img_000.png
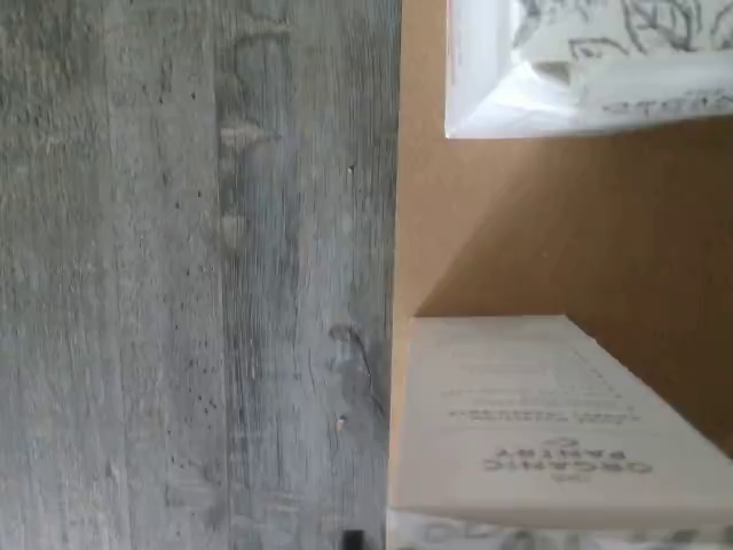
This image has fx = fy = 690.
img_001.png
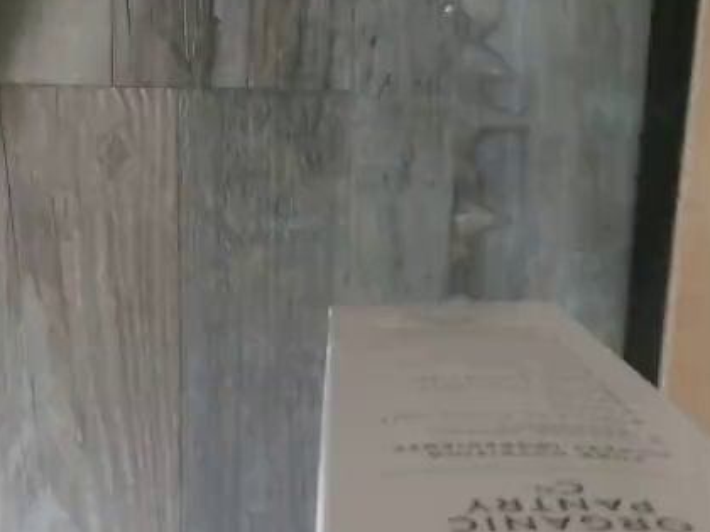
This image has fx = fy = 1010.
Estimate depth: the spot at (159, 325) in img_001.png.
53.3 centimeters.

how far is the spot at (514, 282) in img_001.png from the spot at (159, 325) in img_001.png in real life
18.9 centimeters.

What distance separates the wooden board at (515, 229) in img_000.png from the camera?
28.9 centimeters.

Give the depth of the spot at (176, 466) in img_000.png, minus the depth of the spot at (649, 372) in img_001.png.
-13.9 centimeters.

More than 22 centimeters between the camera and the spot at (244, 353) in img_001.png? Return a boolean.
True

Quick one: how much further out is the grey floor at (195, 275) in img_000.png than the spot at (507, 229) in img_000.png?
7.6 centimeters.

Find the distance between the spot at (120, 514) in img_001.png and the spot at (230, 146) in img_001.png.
20.9 centimeters.

